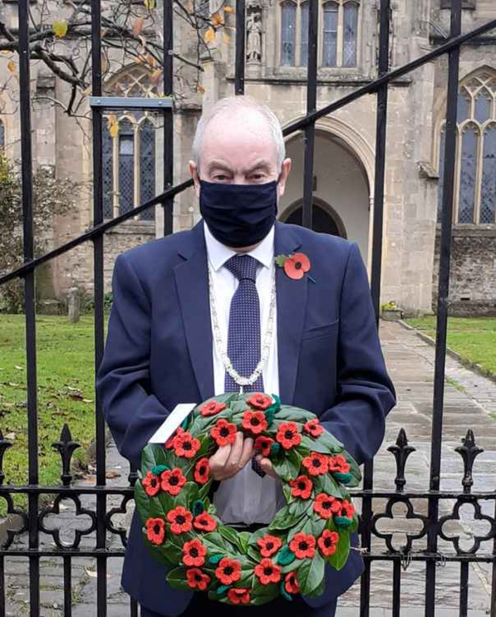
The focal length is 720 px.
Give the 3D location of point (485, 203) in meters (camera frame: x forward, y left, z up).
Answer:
(21.42, -7.12, 3.14)

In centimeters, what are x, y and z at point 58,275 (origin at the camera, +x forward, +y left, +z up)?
(2053, 543, 94)

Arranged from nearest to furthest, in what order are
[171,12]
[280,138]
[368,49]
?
1. [280,138]
2. [171,12]
3. [368,49]

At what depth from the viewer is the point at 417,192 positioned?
1933cm

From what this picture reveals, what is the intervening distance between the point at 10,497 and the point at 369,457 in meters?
1.41

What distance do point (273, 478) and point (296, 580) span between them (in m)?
0.31

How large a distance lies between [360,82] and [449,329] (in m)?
6.60

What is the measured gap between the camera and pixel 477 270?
69.4 feet

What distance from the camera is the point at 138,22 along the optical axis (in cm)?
355

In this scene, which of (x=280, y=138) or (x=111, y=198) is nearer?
(x=280, y=138)

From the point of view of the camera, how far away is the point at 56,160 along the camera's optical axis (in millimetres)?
20438

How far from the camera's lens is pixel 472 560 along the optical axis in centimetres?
270

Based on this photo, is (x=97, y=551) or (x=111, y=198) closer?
(x=97, y=551)

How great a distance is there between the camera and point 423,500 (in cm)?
494

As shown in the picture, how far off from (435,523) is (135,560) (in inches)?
46.8

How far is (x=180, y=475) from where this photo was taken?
1800mm

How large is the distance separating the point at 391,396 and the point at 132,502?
301cm

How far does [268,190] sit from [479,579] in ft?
9.12

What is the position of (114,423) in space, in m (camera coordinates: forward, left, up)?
(1.99, 0.37, -0.32)

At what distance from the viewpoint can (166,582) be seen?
81.5 inches

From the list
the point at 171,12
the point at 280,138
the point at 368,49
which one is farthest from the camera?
the point at 368,49

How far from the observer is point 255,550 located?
1.79m

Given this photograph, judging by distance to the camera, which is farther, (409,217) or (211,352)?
(409,217)
